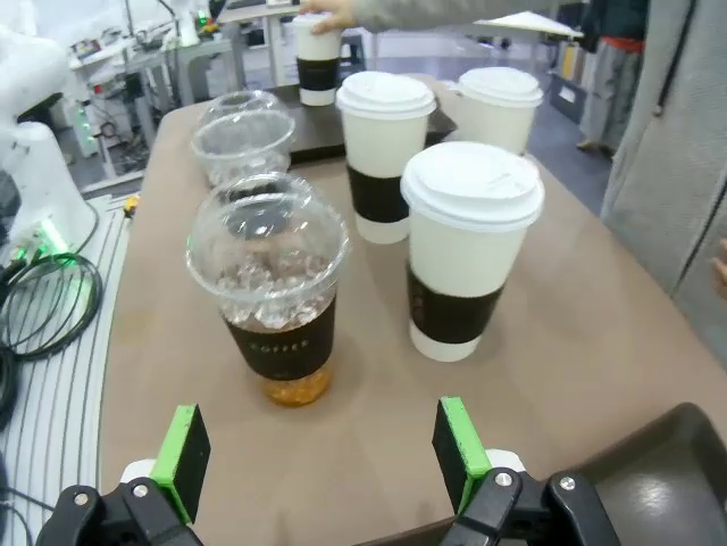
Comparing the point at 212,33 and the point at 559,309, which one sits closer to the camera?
the point at 559,309

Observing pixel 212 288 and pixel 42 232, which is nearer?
pixel 212 288

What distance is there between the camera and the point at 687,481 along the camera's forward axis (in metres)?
0.235

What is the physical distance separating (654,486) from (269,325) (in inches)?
12.43

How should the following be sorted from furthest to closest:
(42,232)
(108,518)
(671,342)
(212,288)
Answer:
1. (42,232)
2. (671,342)
3. (212,288)
4. (108,518)

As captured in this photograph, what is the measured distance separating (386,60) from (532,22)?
2.587 meters

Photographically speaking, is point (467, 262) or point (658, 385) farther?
point (658, 385)

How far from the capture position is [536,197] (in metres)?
0.226

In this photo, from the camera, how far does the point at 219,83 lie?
2470 mm

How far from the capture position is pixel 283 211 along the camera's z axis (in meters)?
0.202

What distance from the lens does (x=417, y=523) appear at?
0.801 ft

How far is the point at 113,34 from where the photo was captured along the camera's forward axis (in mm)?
1696

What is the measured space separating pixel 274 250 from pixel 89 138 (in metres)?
3.135

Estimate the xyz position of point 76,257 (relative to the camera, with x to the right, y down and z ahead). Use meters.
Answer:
(-0.515, -0.046, 0.610)

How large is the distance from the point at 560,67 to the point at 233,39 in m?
2.587

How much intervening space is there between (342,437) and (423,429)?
6.1 cm

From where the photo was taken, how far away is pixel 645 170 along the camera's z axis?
0.405 m

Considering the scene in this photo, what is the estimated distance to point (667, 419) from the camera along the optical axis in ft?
0.846

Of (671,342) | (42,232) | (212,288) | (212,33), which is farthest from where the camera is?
(212,33)

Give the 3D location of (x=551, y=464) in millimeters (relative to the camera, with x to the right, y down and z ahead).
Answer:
(142, 137, 269)

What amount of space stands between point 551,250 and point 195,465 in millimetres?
430

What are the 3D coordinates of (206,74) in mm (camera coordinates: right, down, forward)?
(-1031, -1362, 2311)

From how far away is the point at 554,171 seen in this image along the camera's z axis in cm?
232.5
